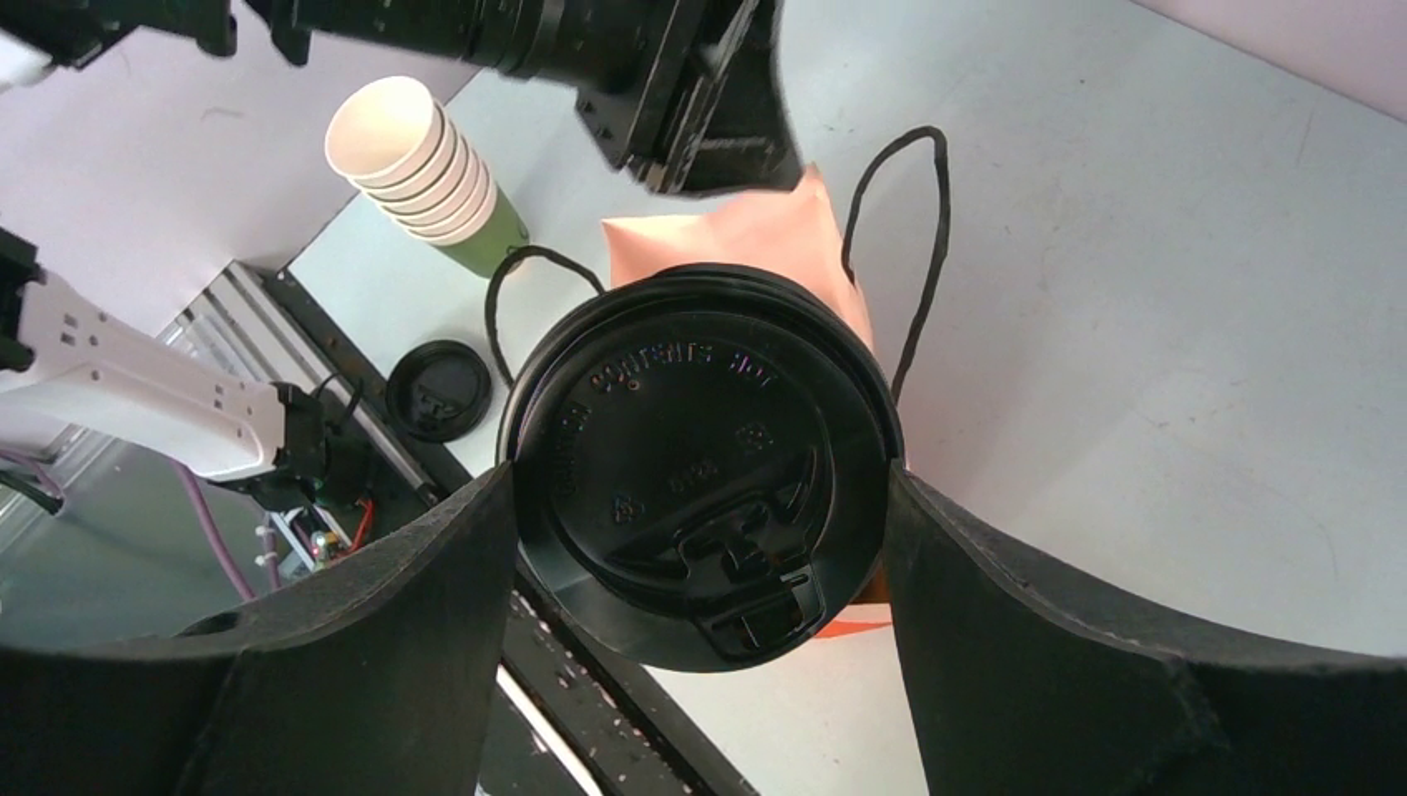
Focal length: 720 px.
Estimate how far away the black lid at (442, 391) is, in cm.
66.5
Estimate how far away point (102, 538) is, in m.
0.708
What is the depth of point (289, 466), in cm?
52.6
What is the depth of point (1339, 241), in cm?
53.0
